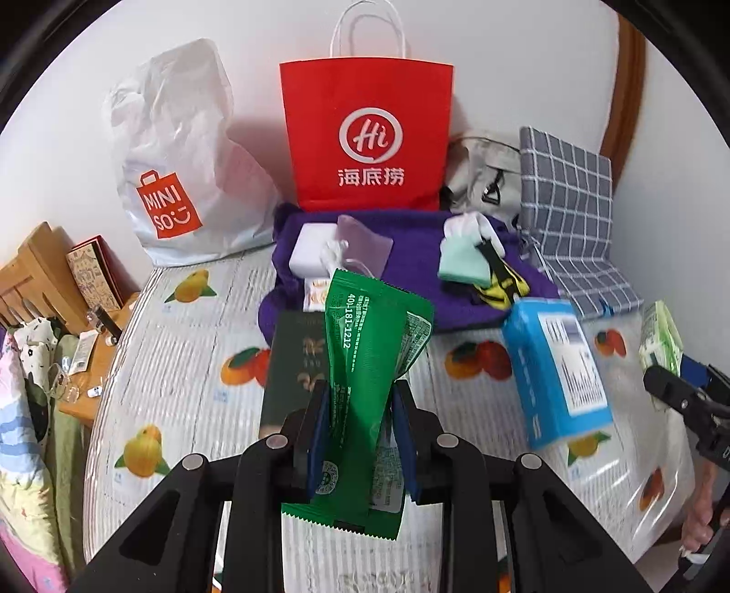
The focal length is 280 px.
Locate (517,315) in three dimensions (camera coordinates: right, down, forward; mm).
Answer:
(169, -1, 270)

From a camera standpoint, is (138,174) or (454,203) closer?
(138,174)

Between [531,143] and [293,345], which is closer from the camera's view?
[293,345]

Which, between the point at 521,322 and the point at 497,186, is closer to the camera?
the point at 521,322

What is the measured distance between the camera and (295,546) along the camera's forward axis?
0.175 meters

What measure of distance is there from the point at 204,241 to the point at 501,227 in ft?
1.435

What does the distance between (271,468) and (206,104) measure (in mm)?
347

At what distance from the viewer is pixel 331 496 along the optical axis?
0.095 metres

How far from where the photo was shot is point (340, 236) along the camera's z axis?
362 millimetres

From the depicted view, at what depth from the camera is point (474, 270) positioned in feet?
1.087

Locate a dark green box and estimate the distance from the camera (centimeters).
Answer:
(292, 361), 22.2 centimeters

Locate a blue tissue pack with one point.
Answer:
[557,365]

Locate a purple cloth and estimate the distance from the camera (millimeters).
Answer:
[411,256], 393 millimeters

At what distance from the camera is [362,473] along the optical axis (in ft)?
0.322

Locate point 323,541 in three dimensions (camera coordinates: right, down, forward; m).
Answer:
(-0.031, 0.189, 0.180)

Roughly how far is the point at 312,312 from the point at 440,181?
0.968ft

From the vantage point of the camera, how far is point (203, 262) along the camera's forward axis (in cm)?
39.1

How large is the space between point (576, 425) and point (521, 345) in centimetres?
10.6

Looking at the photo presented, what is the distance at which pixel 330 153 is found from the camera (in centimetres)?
34.2

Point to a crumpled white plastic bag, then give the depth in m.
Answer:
(178, 160), 0.236 m

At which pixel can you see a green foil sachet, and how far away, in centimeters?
(370, 365), 11.6 centimeters

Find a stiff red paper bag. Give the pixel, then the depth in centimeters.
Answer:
(367,137), 32.5 centimeters

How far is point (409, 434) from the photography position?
85mm
